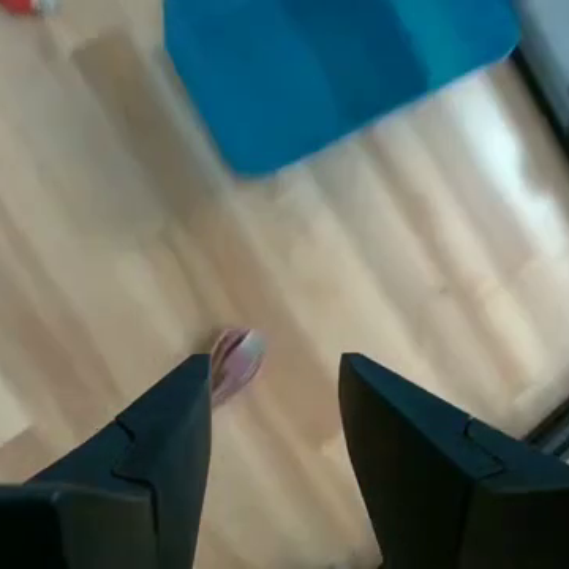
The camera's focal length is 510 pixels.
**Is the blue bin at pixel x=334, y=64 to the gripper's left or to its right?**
right

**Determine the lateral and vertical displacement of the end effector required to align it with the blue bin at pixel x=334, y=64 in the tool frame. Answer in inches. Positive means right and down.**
(2.2, -2.9)

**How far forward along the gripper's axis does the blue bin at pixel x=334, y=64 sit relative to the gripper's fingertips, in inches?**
10.7

